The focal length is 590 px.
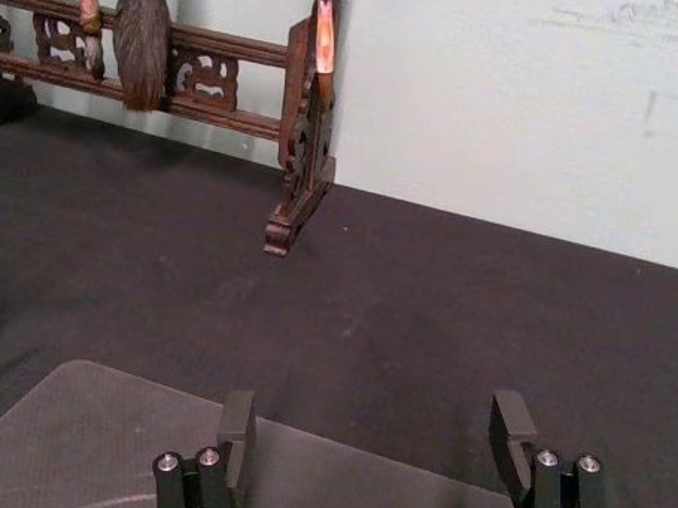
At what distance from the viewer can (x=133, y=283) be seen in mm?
307

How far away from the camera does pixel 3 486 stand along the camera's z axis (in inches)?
8.21

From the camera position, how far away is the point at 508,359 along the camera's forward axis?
29.1 centimetres

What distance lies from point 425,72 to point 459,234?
0.344 ft

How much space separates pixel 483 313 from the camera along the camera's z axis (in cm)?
31.7

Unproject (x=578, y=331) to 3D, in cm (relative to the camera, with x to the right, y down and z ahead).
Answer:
(12.8, 4.1, 31.3)

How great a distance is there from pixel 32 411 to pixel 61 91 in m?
0.302

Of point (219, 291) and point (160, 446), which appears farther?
point (219, 291)

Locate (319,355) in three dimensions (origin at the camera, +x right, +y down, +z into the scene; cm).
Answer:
(-0.9, 4.7, 28.0)

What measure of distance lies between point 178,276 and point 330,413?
0.117 meters

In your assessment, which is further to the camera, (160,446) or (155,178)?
(155,178)

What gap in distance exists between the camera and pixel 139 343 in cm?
27.3

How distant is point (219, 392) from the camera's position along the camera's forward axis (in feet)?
0.837

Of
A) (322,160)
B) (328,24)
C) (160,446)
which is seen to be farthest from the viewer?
(322,160)

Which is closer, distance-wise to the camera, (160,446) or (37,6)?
(160,446)

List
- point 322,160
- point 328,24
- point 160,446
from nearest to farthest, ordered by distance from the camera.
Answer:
point 160,446
point 328,24
point 322,160

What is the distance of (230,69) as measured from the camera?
342 mm

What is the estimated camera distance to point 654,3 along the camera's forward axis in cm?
30.0

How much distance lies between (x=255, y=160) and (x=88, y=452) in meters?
0.254

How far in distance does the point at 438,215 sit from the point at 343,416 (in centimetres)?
18.4

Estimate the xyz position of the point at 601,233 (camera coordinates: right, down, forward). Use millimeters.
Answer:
(169, -14, 374)

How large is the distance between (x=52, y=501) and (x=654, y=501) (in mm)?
226

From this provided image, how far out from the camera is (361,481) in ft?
0.746
